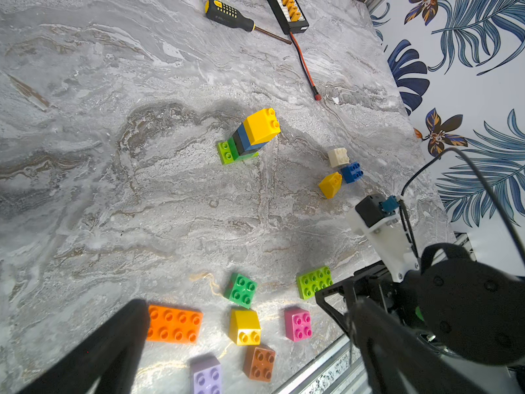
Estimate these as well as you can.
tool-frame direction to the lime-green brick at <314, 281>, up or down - down
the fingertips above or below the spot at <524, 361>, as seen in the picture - above
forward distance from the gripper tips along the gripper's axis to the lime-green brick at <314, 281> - 18.6 cm
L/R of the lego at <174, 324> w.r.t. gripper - left
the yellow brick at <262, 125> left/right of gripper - right
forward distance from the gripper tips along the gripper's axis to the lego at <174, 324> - 9.6 cm
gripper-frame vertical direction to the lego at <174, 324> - down
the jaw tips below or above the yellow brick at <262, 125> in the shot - below
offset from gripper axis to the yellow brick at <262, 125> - right by 1.3 cm and up by 2.7 cm
